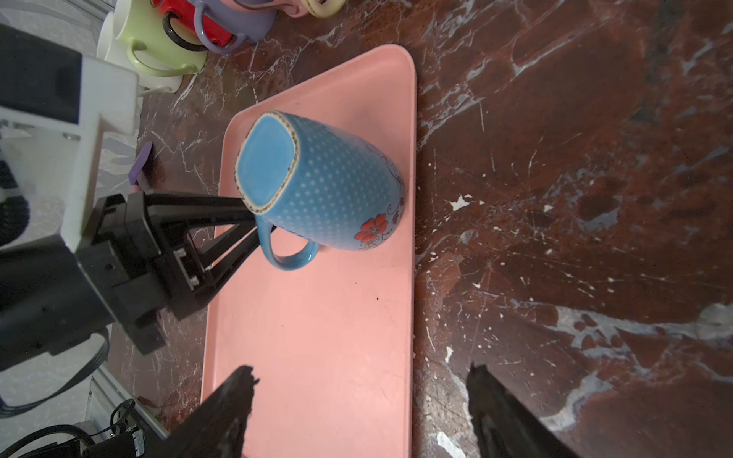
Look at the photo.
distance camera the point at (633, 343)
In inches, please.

5.2 inches

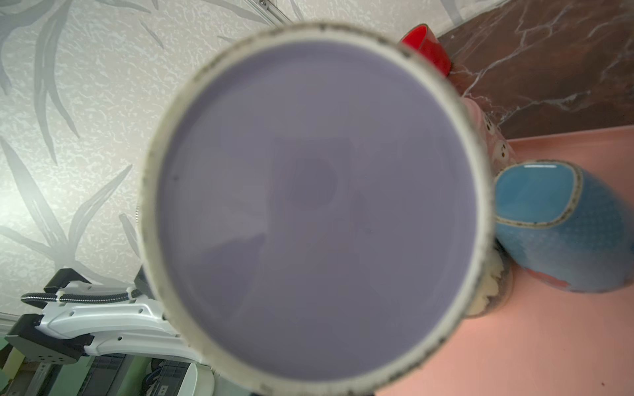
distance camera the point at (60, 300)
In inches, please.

11.9 inches

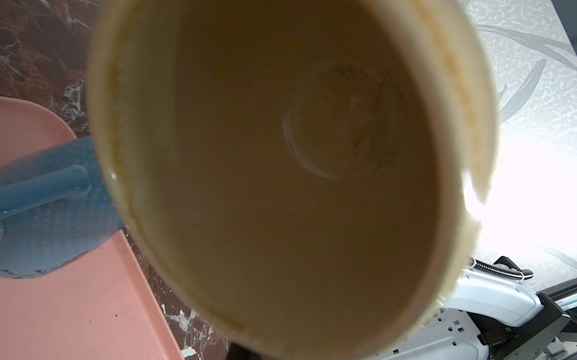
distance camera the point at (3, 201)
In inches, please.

5.2 inches

